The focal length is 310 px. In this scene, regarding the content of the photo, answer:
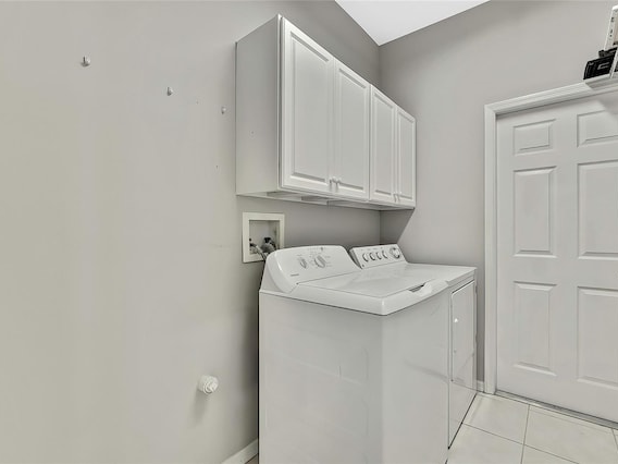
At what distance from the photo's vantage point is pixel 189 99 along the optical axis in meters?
1.34

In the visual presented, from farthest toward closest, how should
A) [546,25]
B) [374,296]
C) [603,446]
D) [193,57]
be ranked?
[546,25], [603,446], [193,57], [374,296]

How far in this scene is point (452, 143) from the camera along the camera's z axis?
235 centimetres

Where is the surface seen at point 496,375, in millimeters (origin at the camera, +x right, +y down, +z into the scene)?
(1355, 1030, 2201)

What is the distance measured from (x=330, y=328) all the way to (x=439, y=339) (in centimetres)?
55

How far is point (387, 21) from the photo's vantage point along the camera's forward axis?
95.0 inches

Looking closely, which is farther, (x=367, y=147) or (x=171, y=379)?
(x=367, y=147)

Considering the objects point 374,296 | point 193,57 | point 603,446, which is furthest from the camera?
point 603,446

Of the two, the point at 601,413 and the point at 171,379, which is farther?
the point at 601,413

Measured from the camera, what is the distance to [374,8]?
226cm

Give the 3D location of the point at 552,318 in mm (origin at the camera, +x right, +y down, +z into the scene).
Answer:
(1614, 573, 2014)

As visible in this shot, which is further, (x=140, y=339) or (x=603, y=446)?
(x=603, y=446)

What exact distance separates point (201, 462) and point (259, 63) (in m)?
1.80

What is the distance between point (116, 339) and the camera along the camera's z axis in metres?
1.14

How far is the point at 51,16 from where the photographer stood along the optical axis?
0.98 meters

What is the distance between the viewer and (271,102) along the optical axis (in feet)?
4.49

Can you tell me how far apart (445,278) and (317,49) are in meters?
1.31

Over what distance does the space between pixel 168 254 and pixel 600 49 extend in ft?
8.66

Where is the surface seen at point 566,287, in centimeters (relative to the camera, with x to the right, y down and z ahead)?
(167, 35, 196)

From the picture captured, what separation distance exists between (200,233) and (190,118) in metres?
0.50

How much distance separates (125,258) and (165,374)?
50 centimetres

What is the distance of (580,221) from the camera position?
6.27 feet

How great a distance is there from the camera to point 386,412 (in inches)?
41.7
